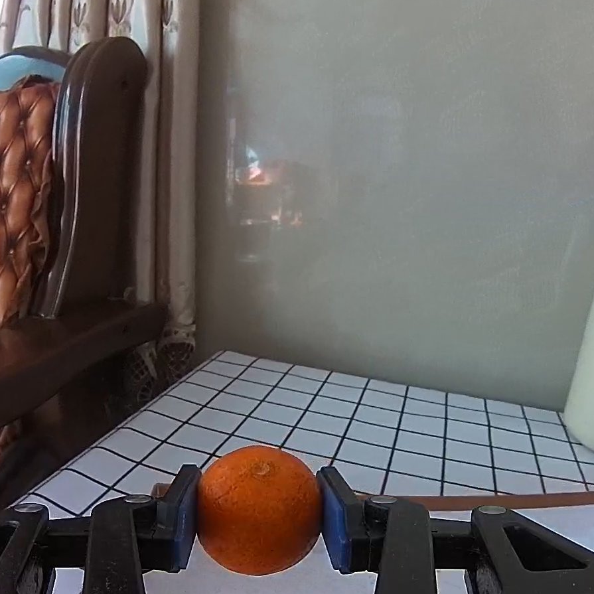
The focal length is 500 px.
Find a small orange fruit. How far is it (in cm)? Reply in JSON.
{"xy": [258, 497], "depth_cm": 12.0}
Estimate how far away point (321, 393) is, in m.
0.556
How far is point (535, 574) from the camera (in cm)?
6.6
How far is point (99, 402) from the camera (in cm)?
57.1
